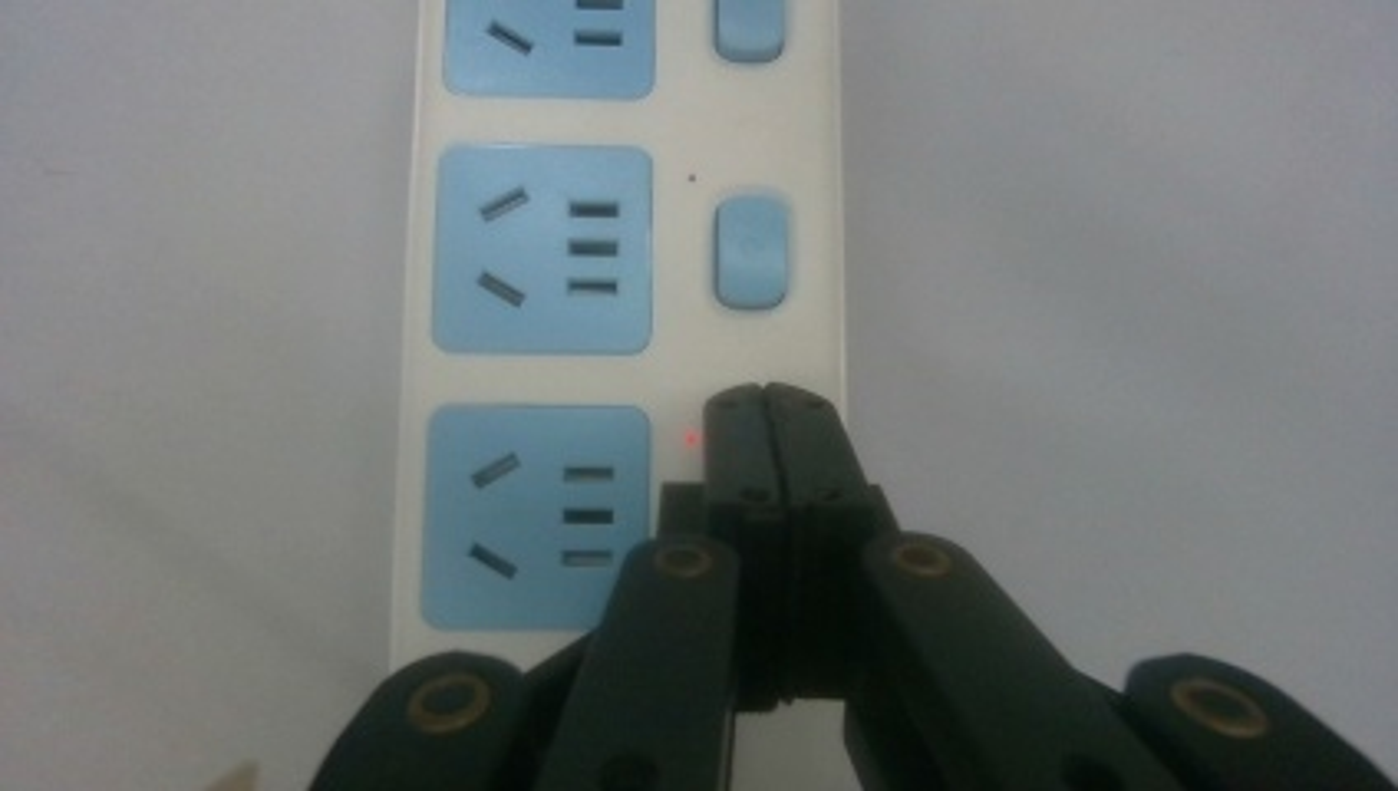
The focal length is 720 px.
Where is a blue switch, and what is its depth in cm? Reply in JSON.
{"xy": [750, 222], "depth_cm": 11.4}
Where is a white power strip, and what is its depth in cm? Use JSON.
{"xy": [628, 255], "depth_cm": 11.4}
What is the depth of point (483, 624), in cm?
10.7
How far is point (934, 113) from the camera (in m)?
0.151
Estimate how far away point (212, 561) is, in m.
0.134
